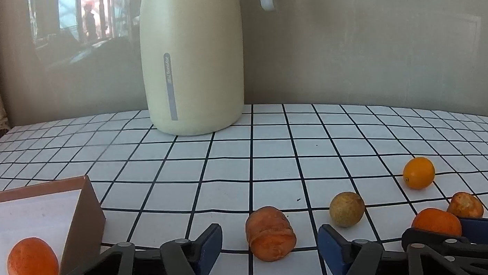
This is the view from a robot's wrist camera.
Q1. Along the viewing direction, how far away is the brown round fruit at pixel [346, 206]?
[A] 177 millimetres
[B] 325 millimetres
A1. A

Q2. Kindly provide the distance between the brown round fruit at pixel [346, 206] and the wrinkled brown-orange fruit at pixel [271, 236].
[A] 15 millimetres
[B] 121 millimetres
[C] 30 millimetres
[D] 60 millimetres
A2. D

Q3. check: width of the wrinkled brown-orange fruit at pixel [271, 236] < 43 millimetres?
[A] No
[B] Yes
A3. B

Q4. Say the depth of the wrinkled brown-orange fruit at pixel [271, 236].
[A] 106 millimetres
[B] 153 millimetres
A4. B

